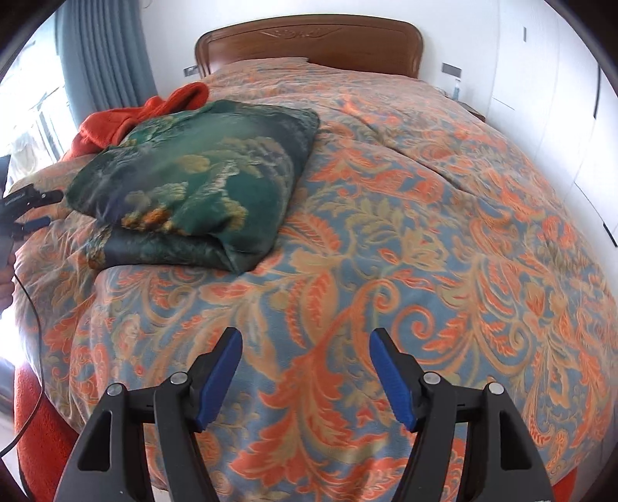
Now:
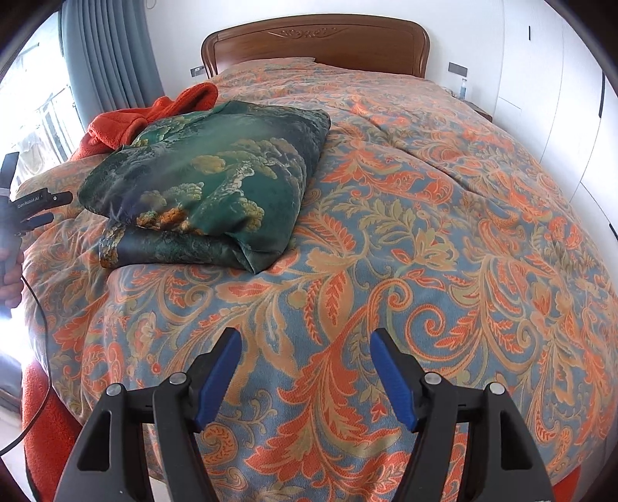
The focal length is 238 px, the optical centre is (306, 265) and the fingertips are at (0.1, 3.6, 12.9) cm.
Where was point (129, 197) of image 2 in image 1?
[115, 198]
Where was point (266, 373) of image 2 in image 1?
[248, 376]
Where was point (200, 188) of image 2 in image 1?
[184, 188]
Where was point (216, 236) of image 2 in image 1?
[200, 237]
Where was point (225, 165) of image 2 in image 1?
[209, 165]
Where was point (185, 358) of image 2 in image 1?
[168, 360]
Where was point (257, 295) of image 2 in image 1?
[239, 296]
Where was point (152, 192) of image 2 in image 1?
[137, 192]
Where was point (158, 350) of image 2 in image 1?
[141, 352]
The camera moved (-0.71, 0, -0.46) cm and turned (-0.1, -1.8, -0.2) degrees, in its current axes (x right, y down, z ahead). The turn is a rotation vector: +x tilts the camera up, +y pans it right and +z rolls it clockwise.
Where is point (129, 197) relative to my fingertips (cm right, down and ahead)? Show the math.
Same point in image 1: (115, 198)
Lens distortion: too large to triangulate
Depth ≈ 19.1 cm
Right of the camera ≈ -18.4 cm
Down from the camera ≈ -7.1 cm
Offset = (right, down, depth) − fingertips = (-18.4, -7.1, 19.1) − (0.1, 3.6, 12.9) = (-18.5, -10.7, 6.2) cm
Between the fingers? no
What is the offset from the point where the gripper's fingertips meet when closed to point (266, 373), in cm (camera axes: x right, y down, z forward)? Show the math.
Same point in image 1: (248, 376)
Lens distortion: too large to triangulate
Depth ≈ 15.1 cm
Right of the camera ≈ -2.7 cm
Down from the camera ≈ 7.5 cm
Offset = (right, down, depth) − fingertips = (-2.7, 7.5, 15.1) − (0.1, 3.6, 12.9) = (-2.8, 3.9, 2.2) cm
Between the fingers? no
